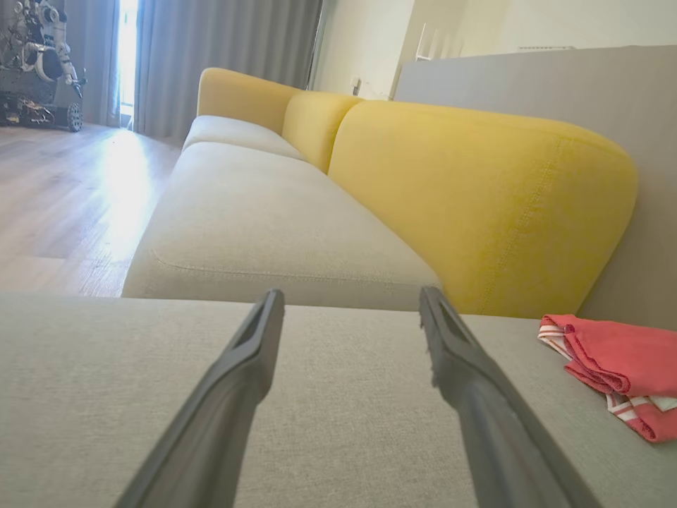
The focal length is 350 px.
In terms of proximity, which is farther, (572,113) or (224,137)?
(224,137)

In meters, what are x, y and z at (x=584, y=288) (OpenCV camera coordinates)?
(0.536, 0.076, 0.721)

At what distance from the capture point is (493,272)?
2.129 feet

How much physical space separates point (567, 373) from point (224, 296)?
452mm

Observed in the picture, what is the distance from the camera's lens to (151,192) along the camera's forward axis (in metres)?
1.76

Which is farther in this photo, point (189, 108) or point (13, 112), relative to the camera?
point (189, 108)

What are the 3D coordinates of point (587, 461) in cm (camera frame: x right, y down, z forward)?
(19.7, 16.4, 25.2)

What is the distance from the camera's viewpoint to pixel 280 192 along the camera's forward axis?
87.2 cm

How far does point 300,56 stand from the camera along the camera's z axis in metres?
3.35

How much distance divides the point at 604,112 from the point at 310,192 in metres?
0.73

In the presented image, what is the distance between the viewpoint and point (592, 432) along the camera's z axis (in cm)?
28.7

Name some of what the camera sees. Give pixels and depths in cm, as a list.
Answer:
- garment [659,375]: 32.3 cm
- striped hem [623,408]: 31.6 cm
- grey seat [74,396]: 21.9 cm
- yellow backrest [482,204]: 67.2 cm
- grey panel [673,142]: 63.2 cm

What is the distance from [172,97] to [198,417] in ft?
12.15

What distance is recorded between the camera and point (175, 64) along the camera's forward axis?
3066 millimetres

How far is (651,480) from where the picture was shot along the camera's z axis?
249mm

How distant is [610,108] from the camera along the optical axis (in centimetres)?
76.0

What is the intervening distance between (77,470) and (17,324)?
0.553ft

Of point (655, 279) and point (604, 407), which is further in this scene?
point (655, 279)
